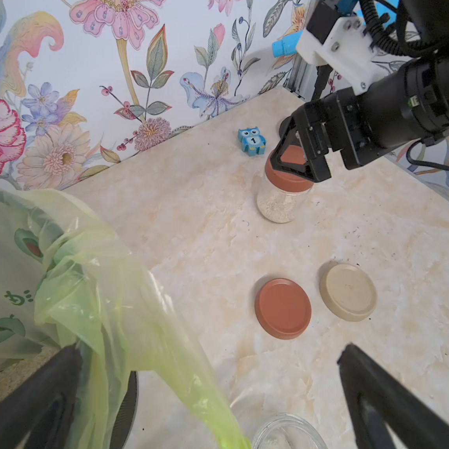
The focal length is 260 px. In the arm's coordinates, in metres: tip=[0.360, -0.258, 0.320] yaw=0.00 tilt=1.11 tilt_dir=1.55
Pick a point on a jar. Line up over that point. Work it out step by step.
Jar: pixel (284, 189)
Spot straight below the gripper: (207, 383)
Error right in the image ~ 0.126 m
Error up in the image ~ 0.261 m
Image right, in the arm's axes = (cos(yaw), sin(yaw)) = (cos(0.00), sin(0.00)) = (1.000, 0.000)
Image up, in the arm's axes = (-sin(yaw), cos(yaw)) = (0.000, 1.000)
Move = error right * image right + error up * image up = 0.126 * (1.000, 0.000) + 0.261 * (0.000, 1.000) = (0.126, 0.261) m
Target = tip + move = (0.360, -0.258) + (0.126, 0.261) = (0.486, 0.003) m
Distance to move = sqrt(0.126**2 + 0.261**2) = 0.290 m
Lined up before the move (within 0.02 m)? 0.290 >= 0.02, so no
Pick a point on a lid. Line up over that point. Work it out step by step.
Lid: pixel (282, 302)
Spot straight below the gripper: (207, 383)
Error right in the image ~ 0.119 m
Error up in the image ~ 0.120 m
Image right, in the arm's axes = (cos(yaw), sin(yaw)) = (cos(0.00), sin(0.00)) = (1.000, 0.000)
Image up, in the arm's axes = (-sin(yaw), cos(yaw)) = (0.000, 1.000)
Move = error right * image right + error up * image up = 0.119 * (1.000, 0.000) + 0.120 * (0.000, 1.000) = (0.119, 0.120) m
Target = tip + move = (0.360, -0.258) + (0.119, 0.120) = (0.479, -0.138) m
Distance to move = sqrt(0.119**2 + 0.120**2) = 0.169 m
Lined up before the move (within 0.02 m)? 0.169 >= 0.02, so no
